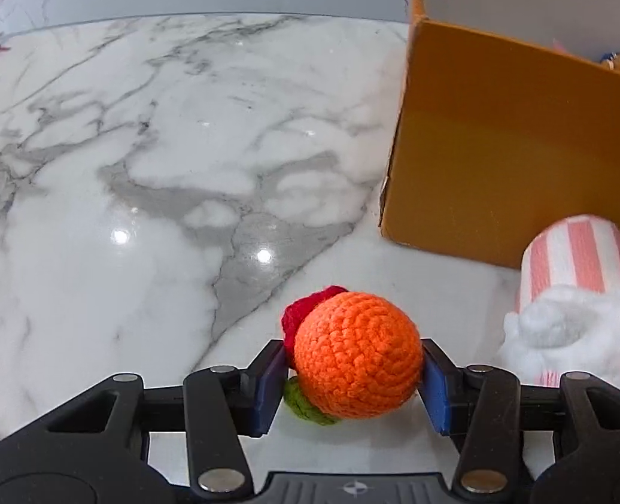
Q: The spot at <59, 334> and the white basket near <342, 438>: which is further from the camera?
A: Not in the image.
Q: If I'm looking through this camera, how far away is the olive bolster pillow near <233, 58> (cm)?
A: Not visible.
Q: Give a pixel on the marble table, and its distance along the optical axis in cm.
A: <142, 156>, 26.0cm
